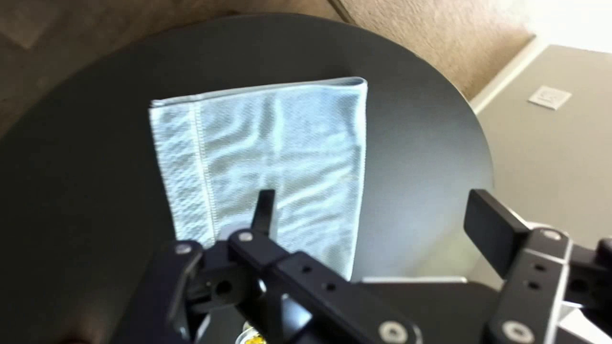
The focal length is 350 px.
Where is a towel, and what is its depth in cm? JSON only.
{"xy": [270, 136], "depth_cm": 55.5}
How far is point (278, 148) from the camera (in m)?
0.570
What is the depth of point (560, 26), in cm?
162.8
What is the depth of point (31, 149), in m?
0.468
